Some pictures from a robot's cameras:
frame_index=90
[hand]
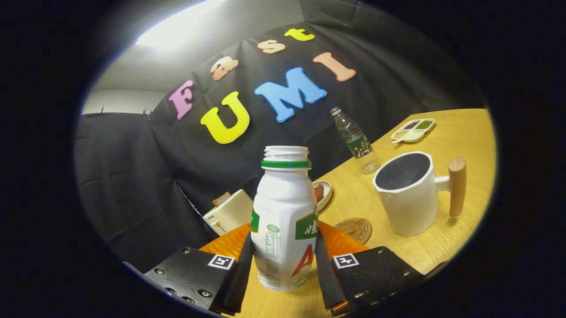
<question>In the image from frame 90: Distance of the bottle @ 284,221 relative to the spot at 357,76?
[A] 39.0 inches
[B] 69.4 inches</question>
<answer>A</answer>
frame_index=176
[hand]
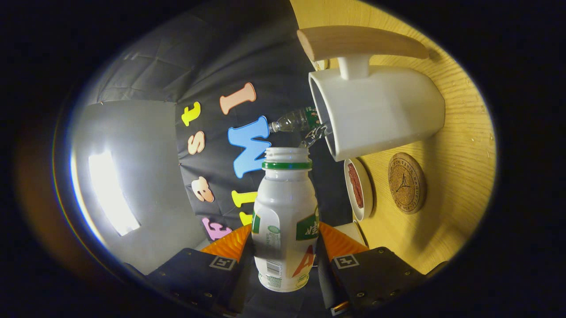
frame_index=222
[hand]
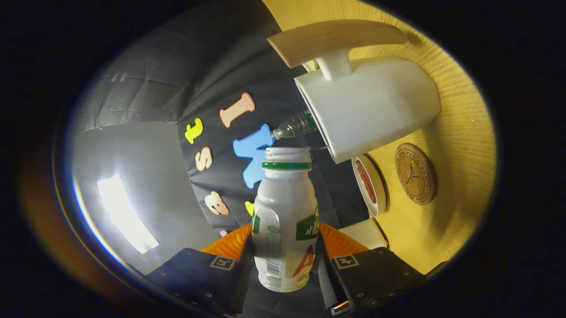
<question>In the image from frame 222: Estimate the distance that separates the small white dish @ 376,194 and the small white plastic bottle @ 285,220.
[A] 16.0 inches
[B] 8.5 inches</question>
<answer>B</answer>
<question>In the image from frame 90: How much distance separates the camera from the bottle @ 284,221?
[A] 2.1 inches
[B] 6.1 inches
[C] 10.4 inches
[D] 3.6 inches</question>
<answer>D</answer>
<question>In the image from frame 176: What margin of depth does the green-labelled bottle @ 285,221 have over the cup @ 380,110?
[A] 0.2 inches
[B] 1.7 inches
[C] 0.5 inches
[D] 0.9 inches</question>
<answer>D</answer>
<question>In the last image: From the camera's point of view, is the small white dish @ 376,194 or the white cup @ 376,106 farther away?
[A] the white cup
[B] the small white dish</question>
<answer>B</answer>
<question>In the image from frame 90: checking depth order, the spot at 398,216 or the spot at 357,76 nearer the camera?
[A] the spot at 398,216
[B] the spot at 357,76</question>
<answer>A</answer>
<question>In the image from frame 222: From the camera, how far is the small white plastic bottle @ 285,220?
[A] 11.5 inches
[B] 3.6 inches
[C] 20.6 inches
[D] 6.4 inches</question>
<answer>B</answer>
